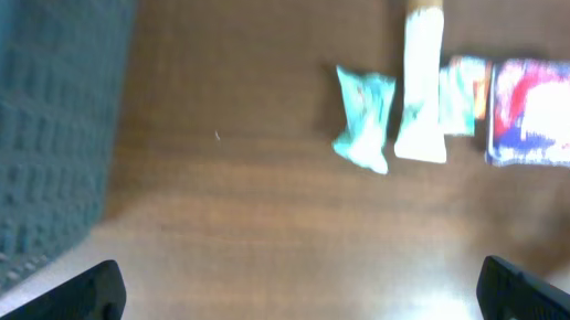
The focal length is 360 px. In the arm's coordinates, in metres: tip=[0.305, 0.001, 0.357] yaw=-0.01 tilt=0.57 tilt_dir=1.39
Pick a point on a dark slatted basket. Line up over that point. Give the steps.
Dark slatted basket: at (43, 3)
Spot straight below the gripper: (271, 208)
Error right in the picture ≈ -0.157 m
Error up in the picture ≈ 0.144 m
Picture right, in the arm's axes = (cos(yaw), sin(yaw)) = (cos(-0.01), sin(-0.01)) = (1.000, -0.010)
Picture up, in the arm's axes = (-sin(yaw), cos(yaw)) = (0.010, 1.000)
Move = error right * picture right + error up * picture up = -0.157 * (1.000, -0.010) + 0.144 * (0.010, 1.000) = (-0.156, 0.146) m
Goal = tip + move = (0.305, 0.001) + (-0.156, 0.146) = (0.149, 0.147) m
Distance to move = sqrt((-0.156)^2 + 0.146^2) = 0.214 m
Lined up before moving (within 0.02 m)? 0.214 >= 0.02, so no
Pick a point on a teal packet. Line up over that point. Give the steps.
Teal packet: at (367, 89)
Spot straight below the gripper: (271, 208)
Error right in the picture ≈ 0.113 m
Error up in the picture ≈ 0.145 m
Picture right, in the arm's axes = (cos(yaw), sin(yaw)) = (cos(-0.01), sin(-0.01)) = (1.000, -0.010)
Picture up, in the arm's axes = (-sin(yaw), cos(yaw)) = (0.010, 1.000)
Move = error right * picture right + error up * picture up = 0.113 * (1.000, -0.010) + 0.145 * (0.010, 1.000) = (0.114, 0.144) m
Goal = tip + move = (0.305, 0.001) + (0.114, 0.144) = (0.419, 0.145) m
Distance to move = sqrt(0.114^2 + 0.144^2) = 0.184 m
Lined up before moving (within 0.02 m)? 0.184 >= 0.02, so no
